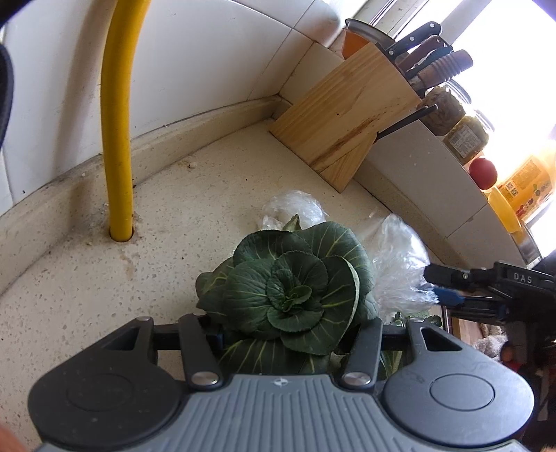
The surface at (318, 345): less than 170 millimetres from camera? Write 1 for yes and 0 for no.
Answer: 1
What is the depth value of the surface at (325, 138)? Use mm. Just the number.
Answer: 371
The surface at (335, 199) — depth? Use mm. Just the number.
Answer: 384
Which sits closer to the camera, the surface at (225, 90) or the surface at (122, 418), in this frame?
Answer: surface at (122, 418)
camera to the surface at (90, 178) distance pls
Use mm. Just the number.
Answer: 139
